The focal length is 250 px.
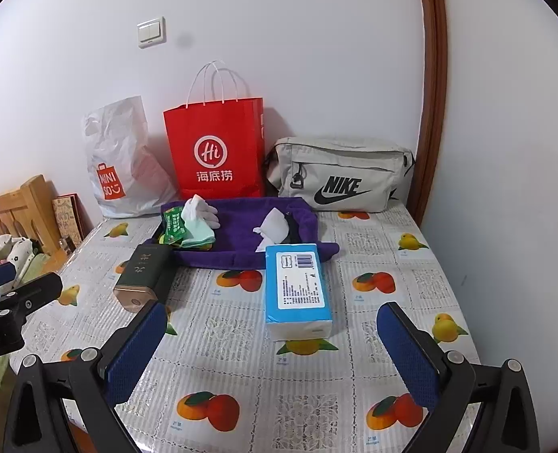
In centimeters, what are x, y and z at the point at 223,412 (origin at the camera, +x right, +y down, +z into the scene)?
(-6.8, 23.5, 24.3)

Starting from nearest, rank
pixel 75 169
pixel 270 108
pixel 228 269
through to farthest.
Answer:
pixel 228 269 < pixel 270 108 < pixel 75 169

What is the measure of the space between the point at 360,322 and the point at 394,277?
0.129 metres

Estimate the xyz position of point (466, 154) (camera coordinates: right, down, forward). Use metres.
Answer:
(0.482, -0.188, 0.483)

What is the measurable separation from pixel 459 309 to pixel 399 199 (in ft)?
1.601

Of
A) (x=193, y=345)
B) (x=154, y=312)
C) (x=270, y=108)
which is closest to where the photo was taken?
(x=154, y=312)

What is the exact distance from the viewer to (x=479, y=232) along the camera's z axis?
1.488 feet

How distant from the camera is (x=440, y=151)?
60.4cm

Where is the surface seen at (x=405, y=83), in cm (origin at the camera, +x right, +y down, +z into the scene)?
(37.1, -41.8, 56.4)

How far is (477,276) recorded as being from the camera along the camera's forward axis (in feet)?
1.479

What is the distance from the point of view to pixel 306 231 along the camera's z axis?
506 mm

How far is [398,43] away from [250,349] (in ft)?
2.670

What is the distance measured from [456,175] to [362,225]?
12.42 inches

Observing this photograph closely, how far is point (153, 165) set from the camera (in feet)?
1.903

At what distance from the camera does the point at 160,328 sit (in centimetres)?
9.7

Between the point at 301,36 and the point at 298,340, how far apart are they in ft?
2.278

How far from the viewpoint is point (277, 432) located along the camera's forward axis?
221mm

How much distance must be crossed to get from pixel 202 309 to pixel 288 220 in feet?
0.871

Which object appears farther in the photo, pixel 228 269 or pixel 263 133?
pixel 263 133

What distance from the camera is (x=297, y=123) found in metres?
0.652

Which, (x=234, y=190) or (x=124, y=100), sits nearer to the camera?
(x=124, y=100)

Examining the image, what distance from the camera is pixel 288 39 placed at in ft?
1.699

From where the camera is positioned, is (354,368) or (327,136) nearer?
(354,368)
